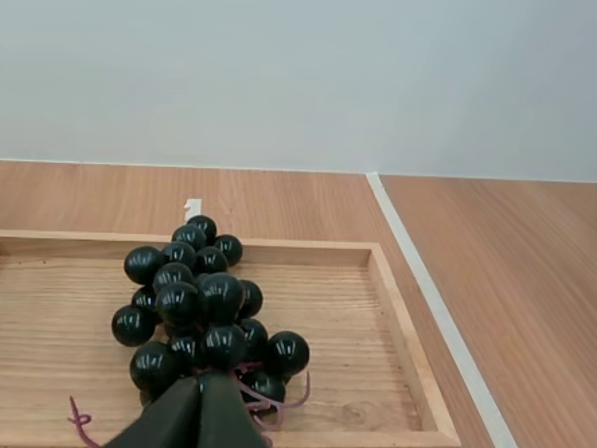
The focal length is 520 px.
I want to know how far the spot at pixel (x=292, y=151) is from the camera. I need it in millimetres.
About 487 millimetres.
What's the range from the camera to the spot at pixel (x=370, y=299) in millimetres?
About 333 millimetres.
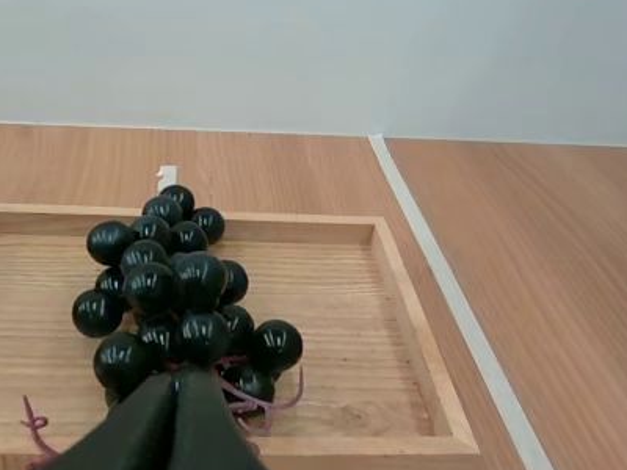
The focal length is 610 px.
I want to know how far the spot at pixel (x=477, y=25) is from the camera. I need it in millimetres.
About 466 millimetres.
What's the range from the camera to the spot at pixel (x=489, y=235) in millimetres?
About 408 millimetres.
